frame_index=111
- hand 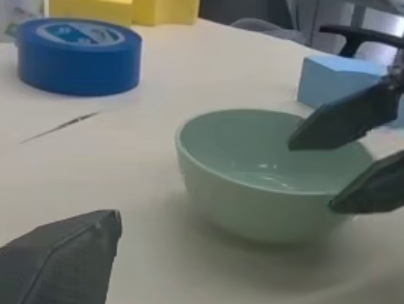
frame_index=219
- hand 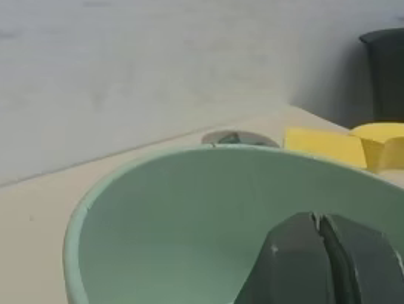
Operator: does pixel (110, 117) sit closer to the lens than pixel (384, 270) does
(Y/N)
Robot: N
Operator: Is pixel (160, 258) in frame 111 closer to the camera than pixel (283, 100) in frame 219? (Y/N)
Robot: Y
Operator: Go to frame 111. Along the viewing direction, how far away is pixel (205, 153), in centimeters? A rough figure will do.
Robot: 38 centimeters
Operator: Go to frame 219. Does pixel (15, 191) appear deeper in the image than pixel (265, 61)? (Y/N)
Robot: N
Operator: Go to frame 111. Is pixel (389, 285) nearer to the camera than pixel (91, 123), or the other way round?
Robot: Pixel (389, 285)
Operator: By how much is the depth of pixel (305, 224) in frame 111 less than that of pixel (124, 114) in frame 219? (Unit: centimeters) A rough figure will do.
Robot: 35 centimeters
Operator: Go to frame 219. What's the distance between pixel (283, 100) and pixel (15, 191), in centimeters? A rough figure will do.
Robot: 41 centimeters
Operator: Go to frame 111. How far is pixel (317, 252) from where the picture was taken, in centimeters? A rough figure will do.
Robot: 33 centimeters
